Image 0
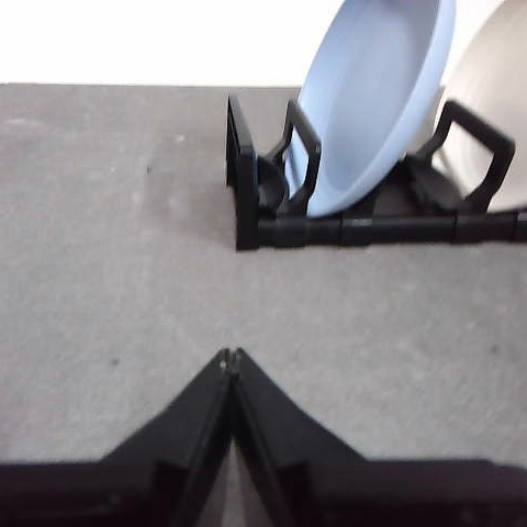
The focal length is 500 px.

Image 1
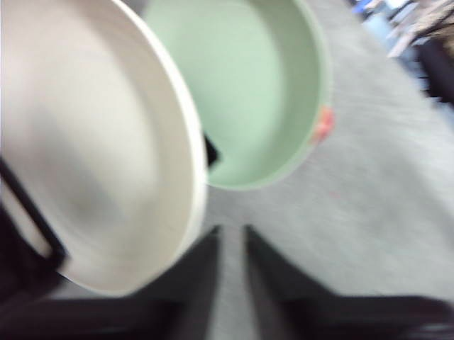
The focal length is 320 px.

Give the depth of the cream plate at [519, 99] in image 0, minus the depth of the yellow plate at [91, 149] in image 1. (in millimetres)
189 millimetres.
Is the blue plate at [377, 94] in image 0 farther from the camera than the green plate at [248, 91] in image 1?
Yes.
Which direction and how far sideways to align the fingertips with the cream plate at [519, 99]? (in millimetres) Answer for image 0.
236 millimetres to the right.
